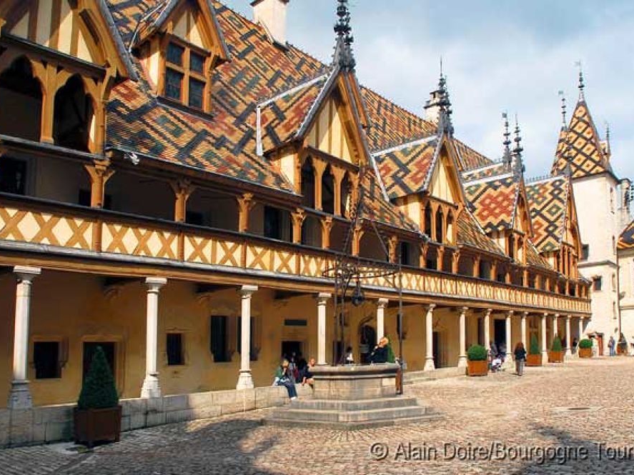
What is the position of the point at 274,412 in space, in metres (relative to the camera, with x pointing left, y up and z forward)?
(0.88, -3.66, 15.22)

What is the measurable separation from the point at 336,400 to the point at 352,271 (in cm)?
320

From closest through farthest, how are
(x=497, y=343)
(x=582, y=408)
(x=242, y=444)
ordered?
(x=242, y=444) < (x=582, y=408) < (x=497, y=343)

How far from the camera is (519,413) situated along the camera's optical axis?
51.3ft

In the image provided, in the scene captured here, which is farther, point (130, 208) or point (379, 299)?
point (379, 299)

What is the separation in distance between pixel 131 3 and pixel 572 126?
41680mm

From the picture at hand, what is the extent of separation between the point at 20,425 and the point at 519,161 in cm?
3197

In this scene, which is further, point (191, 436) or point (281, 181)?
point (281, 181)

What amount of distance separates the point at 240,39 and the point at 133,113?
10.0 meters

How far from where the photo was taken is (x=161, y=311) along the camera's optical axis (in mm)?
18854

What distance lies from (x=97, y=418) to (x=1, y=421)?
1573 millimetres

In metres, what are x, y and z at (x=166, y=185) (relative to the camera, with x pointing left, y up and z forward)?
(4.04, 1.40, 19.64)

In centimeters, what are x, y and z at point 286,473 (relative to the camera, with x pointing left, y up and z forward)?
(40, -315, 971)

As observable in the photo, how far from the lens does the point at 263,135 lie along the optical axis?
22657mm

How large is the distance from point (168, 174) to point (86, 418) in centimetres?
625

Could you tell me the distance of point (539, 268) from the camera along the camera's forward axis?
40.0 m

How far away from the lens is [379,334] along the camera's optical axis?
80.9 ft

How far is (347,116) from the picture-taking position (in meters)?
24.0

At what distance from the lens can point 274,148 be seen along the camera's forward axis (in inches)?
859

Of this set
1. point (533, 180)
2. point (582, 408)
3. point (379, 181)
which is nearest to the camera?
point (582, 408)

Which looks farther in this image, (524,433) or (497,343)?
(497,343)

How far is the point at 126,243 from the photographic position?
1589 cm

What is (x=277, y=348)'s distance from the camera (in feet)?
74.9
